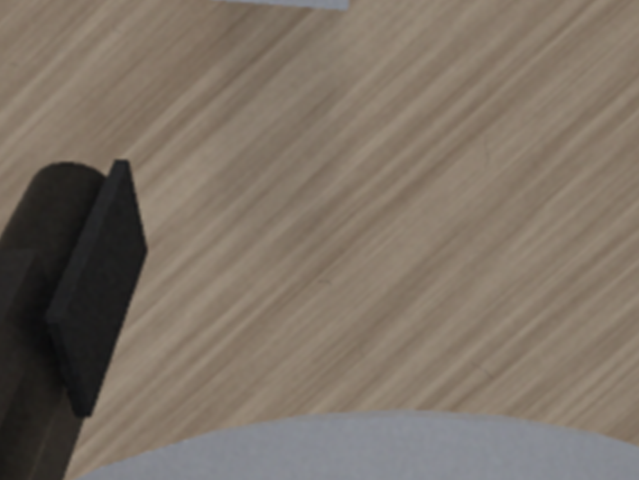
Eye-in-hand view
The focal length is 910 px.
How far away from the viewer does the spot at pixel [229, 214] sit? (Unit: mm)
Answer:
approx. 257 millimetres
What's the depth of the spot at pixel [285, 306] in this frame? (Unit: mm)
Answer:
approx. 266 millimetres
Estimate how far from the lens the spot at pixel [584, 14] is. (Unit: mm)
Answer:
approx. 239 millimetres
